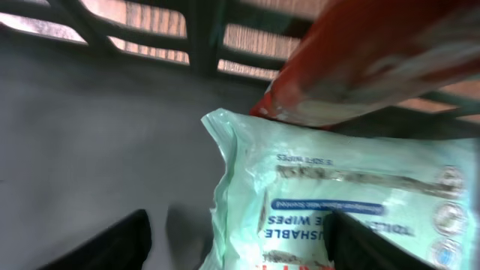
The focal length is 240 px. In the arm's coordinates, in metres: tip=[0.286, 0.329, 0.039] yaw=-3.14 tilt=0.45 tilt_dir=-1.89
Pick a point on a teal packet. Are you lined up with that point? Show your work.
Teal packet: pixel (304, 172)
Spot straight below the gripper: (238, 221)
Offset right in the image: about 0.025 m
Offset up in the image: about 0.020 m
Image right, in the arm's axes = (cos(yaw), sin(yaw)) = (cos(-3.14), sin(-3.14)) = (-1.000, -0.002)
Image up, in the arm's axes = (-sin(yaw), cos(yaw)) = (0.002, -1.000)
Move = offset right * image right + offset up * image up = 0.025 * (-1.000, -0.002) + 0.020 * (0.002, -1.000) = (-0.025, -0.020) m
Target = tip + move = (0.286, 0.329) + (-0.025, -0.020) = (0.261, 0.309) m
Distance to move = sqrt((-0.025)^2 + (-0.020)^2) = 0.032 m
Lined up (within 0.02 m)? 0.032 >= 0.02, so no
